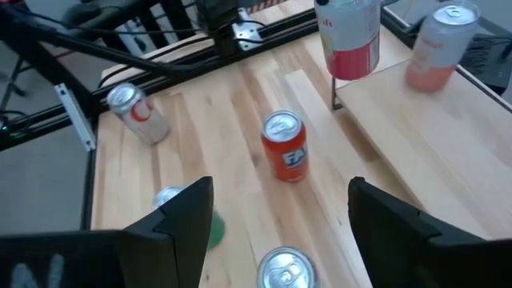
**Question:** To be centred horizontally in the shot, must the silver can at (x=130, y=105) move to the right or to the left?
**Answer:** right

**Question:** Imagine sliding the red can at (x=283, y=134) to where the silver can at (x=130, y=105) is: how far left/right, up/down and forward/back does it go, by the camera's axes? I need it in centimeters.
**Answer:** 26.3 to the left / 5.7 up / 10.9 forward

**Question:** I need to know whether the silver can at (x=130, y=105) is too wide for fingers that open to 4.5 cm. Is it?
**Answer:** Yes.

